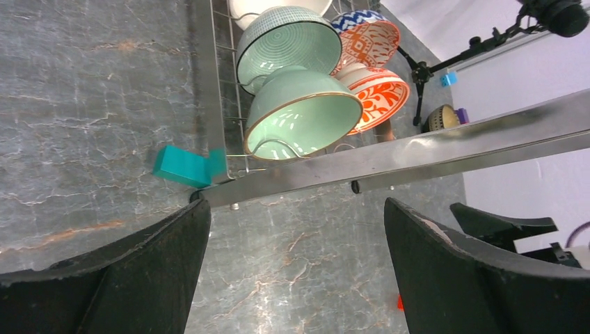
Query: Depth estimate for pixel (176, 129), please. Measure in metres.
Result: 0.304
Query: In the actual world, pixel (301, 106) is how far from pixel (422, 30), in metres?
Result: 0.676
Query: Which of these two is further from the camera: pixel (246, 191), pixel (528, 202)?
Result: pixel (528, 202)
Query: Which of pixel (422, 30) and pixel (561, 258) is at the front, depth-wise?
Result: pixel (561, 258)
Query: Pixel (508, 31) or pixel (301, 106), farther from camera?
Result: pixel (508, 31)
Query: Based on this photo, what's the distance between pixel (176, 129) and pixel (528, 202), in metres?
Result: 0.822
